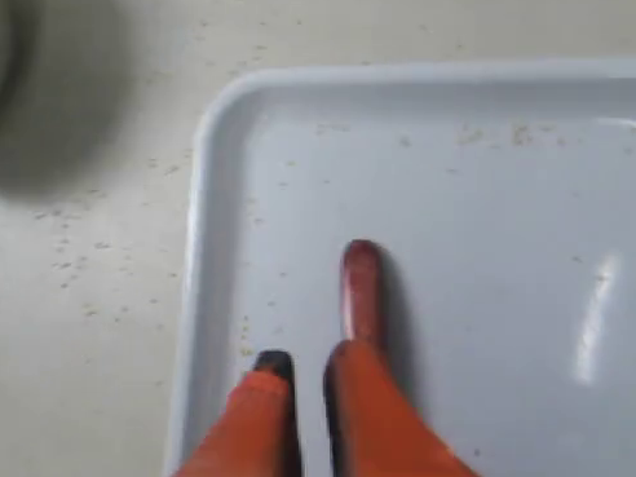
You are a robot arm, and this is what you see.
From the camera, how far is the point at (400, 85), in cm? About 22.6 centimetres
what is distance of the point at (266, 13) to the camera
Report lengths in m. About 0.253 metres
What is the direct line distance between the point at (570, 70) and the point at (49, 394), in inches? About 9.3 inches
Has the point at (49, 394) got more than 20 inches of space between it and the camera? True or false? False
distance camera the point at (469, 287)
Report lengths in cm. About 22.1 centimetres
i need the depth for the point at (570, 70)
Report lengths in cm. About 20.7 centimetres
